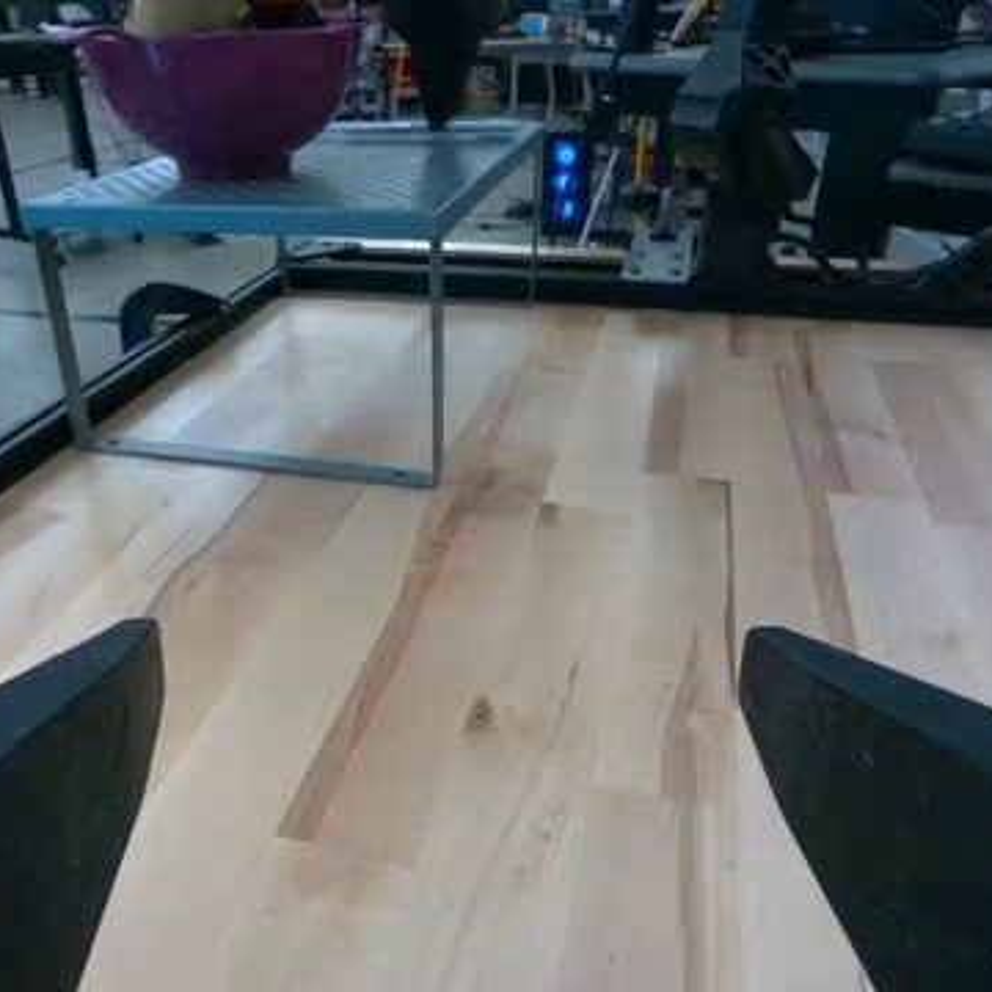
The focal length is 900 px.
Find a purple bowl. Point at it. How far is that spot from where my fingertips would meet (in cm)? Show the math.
Where the fingertips would meet: pixel (457, 660), depth ≈ 11.0 cm
Purple bowl: pixel (230, 97), depth ≈ 52.6 cm
Forward = object depth - fingertip depth = 52.6 - 11.0 = 41.6 cm
Right of the fingertips ≈ -9.5 cm
Down from the fingertips ≈ -25.9 cm
Distance = √(forward² + right² + down²) = √(41.6² + (-9.5)² + (-25.9)²) = 49.9 cm
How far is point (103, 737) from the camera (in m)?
0.088
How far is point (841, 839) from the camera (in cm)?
8.8
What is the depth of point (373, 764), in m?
0.376
